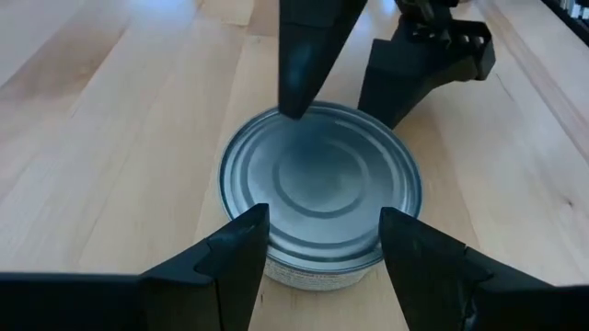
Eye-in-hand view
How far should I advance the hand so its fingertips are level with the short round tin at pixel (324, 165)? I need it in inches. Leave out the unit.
0.8
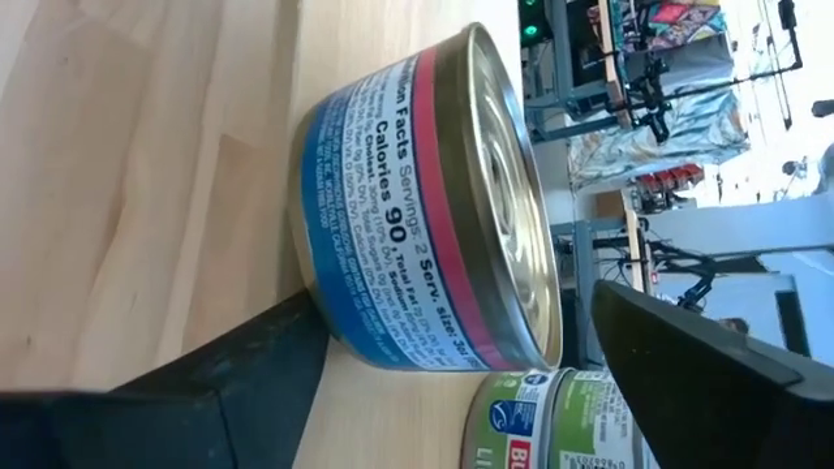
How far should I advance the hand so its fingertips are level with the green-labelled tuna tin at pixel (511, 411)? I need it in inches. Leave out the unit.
1.5
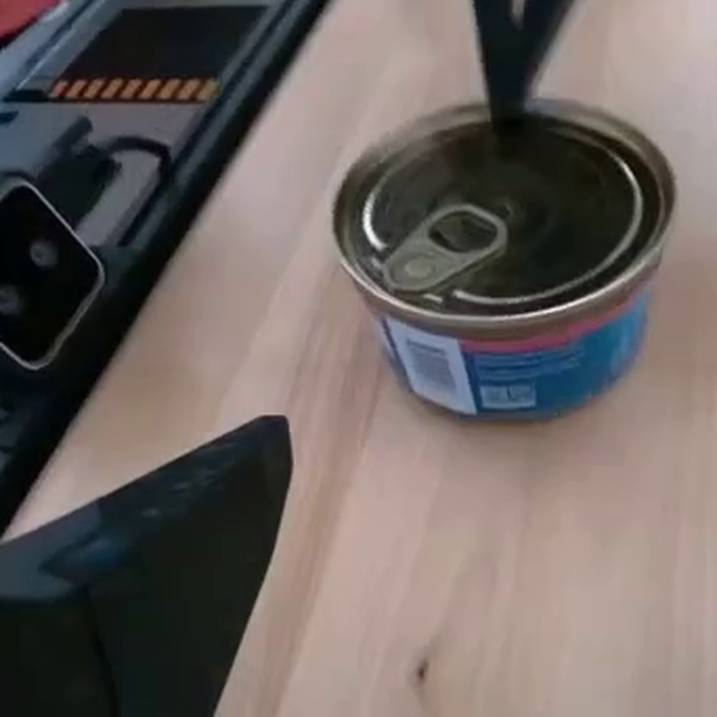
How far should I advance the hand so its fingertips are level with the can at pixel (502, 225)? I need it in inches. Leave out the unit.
2.7
